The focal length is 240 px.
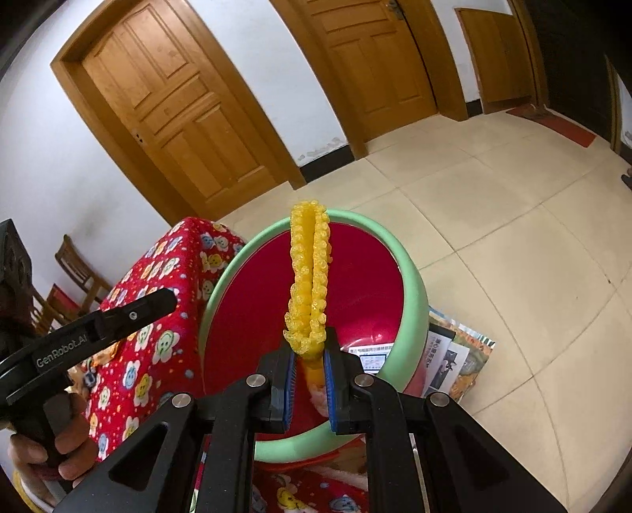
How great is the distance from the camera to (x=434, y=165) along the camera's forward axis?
1095mm

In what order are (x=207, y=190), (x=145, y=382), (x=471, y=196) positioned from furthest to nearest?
(x=207, y=190)
(x=471, y=196)
(x=145, y=382)

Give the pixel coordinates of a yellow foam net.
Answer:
(310, 276)

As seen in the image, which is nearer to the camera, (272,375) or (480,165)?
(272,375)

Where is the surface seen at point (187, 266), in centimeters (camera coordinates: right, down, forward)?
(-16.5, -0.4, 29.9)

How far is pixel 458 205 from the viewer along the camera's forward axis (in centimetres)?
86.6

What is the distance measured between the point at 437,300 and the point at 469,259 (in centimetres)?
19.7

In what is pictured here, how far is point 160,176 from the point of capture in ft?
4.712

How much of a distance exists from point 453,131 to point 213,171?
5.511 ft

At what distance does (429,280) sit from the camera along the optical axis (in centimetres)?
73.5

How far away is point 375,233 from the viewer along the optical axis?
0.671 ft

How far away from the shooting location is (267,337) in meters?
0.339

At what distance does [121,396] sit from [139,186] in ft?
5.264

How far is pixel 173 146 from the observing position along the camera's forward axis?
1.341m

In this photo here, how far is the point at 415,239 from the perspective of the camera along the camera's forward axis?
0.871m

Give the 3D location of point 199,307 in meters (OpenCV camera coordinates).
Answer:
(-0.134, 0.046, 0.272)

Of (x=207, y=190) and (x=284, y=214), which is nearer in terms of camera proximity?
(x=284, y=214)

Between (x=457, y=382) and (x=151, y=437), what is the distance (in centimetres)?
38.6
